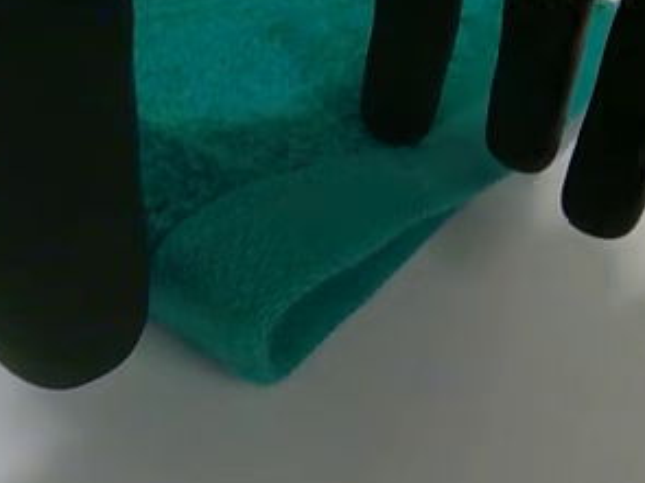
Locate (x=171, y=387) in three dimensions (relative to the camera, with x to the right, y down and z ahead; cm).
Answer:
(-2.1, 2.1, 12.4)

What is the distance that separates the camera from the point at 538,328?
6.01 inches

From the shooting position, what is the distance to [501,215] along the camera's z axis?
0.565 feet

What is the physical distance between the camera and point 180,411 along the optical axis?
0.398 feet

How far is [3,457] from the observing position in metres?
0.110

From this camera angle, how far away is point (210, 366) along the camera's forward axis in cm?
12.8

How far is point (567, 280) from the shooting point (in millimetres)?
164

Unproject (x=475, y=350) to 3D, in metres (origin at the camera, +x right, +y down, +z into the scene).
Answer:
(0.026, 0.019, 0.145)

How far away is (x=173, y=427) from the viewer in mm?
119

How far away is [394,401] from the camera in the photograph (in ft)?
0.434

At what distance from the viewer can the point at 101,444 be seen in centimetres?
11.5
